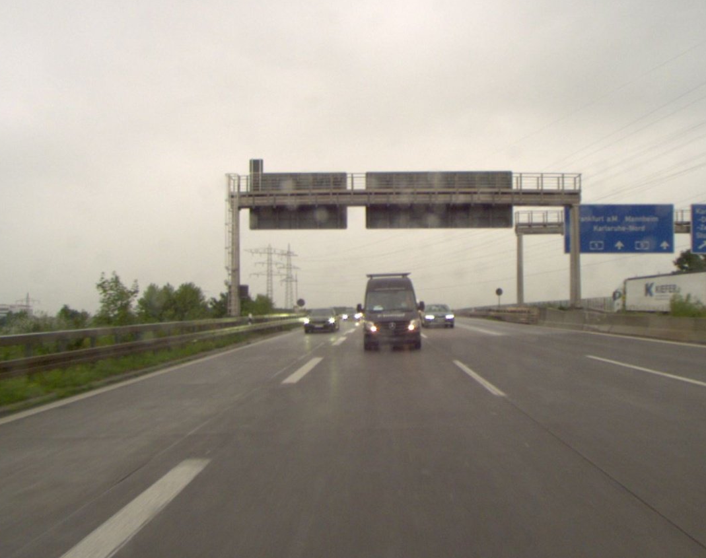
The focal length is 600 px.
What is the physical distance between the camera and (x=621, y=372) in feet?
41.4

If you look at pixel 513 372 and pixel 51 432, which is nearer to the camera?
pixel 51 432

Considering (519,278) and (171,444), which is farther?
(519,278)

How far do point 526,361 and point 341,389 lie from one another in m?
6.16

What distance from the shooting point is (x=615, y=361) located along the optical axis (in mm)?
14896

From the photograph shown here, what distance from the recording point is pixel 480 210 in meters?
37.0

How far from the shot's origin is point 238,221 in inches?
1432

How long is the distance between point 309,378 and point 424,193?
80.3ft

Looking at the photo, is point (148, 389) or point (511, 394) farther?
point (148, 389)

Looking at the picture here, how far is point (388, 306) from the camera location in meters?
24.0

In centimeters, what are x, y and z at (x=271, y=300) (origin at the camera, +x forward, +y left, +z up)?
(5508, 731, -201)

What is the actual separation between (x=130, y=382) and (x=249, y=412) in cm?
583

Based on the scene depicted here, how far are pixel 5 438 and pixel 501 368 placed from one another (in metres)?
10.2

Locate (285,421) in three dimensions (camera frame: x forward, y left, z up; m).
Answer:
(8.66, 0.95, -2.06)

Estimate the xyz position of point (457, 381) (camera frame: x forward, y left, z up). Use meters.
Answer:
(12.30, -2.19, -2.11)

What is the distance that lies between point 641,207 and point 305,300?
30.4 metres

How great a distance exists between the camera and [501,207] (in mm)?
36740

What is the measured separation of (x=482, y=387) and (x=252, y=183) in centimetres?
2841

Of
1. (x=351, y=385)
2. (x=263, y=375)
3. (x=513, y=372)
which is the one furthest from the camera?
(x=263, y=375)

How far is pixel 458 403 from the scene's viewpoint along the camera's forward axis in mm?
9589

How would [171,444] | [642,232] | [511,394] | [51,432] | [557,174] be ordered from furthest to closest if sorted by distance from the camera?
[642,232], [557,174], [511,394], [51,432], [171,444]

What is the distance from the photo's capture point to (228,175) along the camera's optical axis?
35.7 meters

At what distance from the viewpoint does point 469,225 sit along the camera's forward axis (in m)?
36.9
